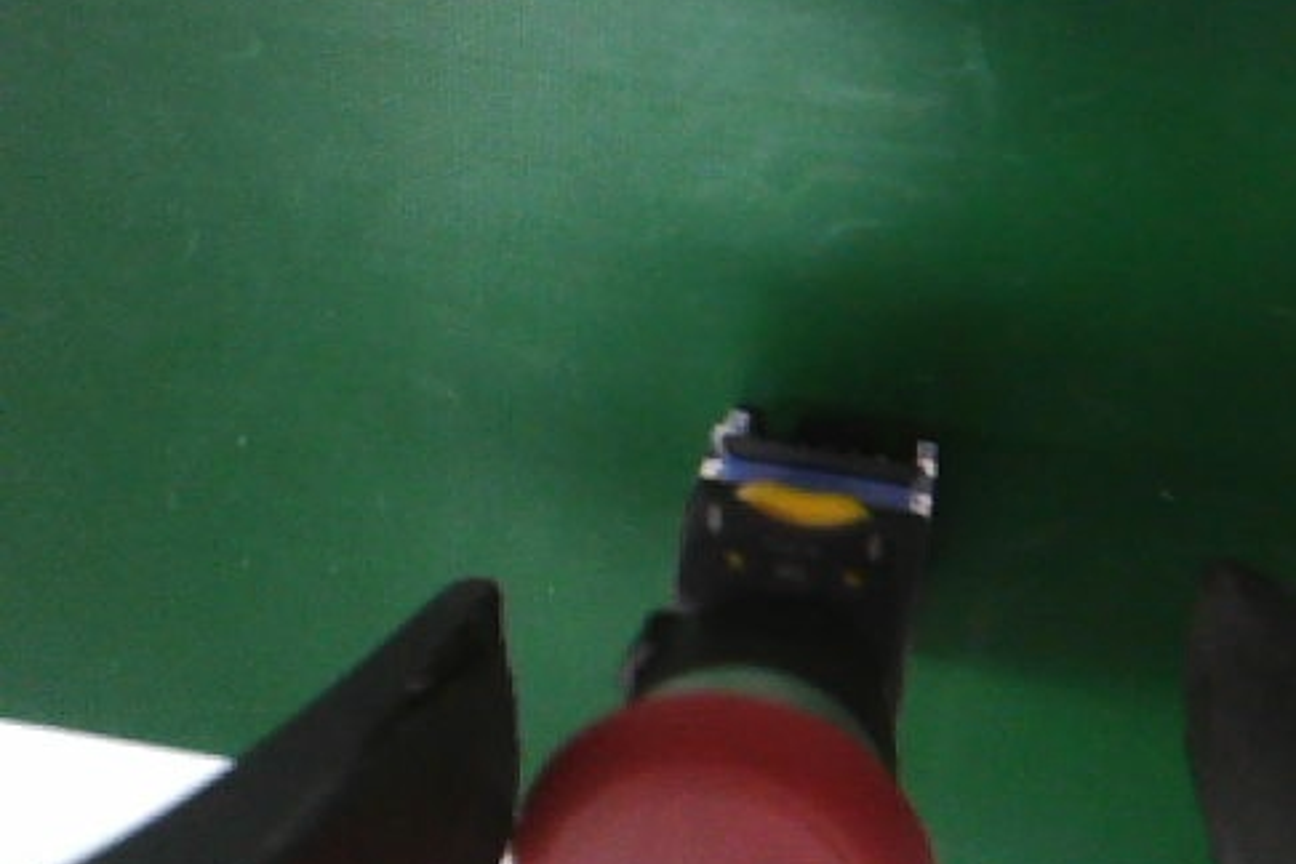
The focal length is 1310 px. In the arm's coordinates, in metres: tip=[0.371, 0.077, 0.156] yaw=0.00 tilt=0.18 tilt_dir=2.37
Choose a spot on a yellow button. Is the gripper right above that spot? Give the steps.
Yellow button: at (809, 508)
Spot straight below the gripper: (913, 530)
Offset right in the image ≈ -0.012 m
Offset up in the image ≈ 0.003 m
Image right, in the arm's axes = (cos(yaw), sin(yaw)) = (cos(0.00), sin(0.00)) = (1.000, 0.000)
Image up, in the arm's axes = (-sin(yaw), cos(yaw)) = (0.000, 1.000)
Move = offset right × image right + offset up × image up = -0.012 × (1.000, 0.000) + 0.003 × (0.000, 1.000) = (-0.012, 0.003) m
New position = tip + move = (0.371, 0.077) + (-0.012, 0.003) = (0.359, 0.080) m
Length of the move = √((-0.012)² + 0.003²) = 0.012 m
Lined up (within 0.02 m)? 0.012 < 0.02, so yes
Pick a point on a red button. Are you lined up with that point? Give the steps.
Red button: at (713, 841)
Spot straight below the gripper: (913, 530)
Offset right in the image ≈ -0.013 m
Offset up in the image ≈ -0.009 m
Image right, in the arm's axes = (cos(yaw), sin(yaw)) = (cos(0.00), sin(0.00)) = (1.000, 0.000)
Image up, in the arm's axes = (-sin(yaw), cos(yaw)) = (0.000, 1.000)
Move = offset right × image right + offset up × image up = -0.013 × (1.000, 0.000) + (-0.009) × (0.000, 1.000) = (-0.013, -0.009) m
New position = tip + move = (0.371, 0.077) + (-0.013, -0.009) = (0.358, 0.068) m
Length of the move = √((-0.013)² + (-0.009)²) = 0.016 m
Lined up (within 0.02 m)? 0.016 < 0.02, so yes
